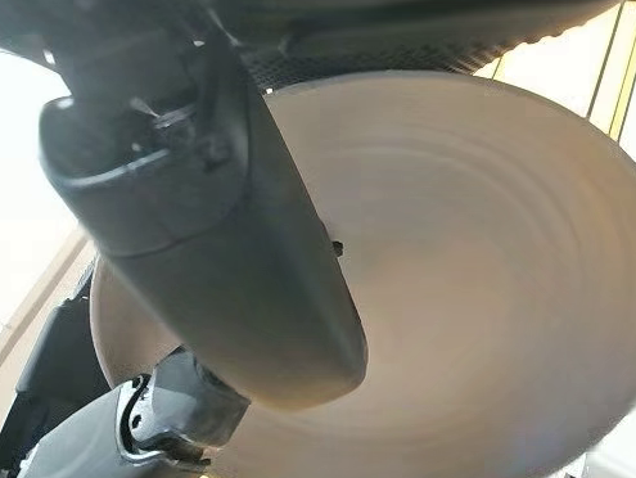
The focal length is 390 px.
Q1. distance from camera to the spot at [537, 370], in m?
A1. 0.161 meters

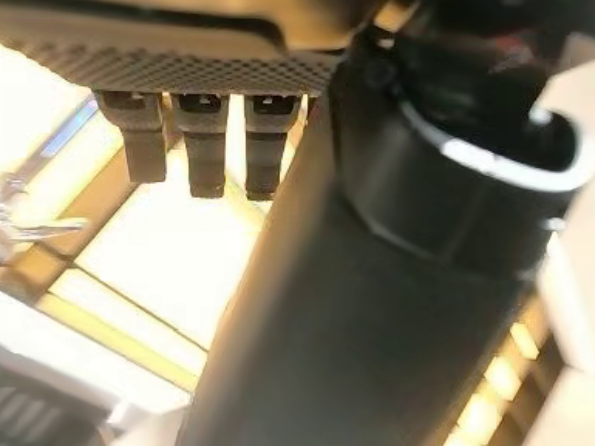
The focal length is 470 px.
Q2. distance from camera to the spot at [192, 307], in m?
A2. 0.771 meters

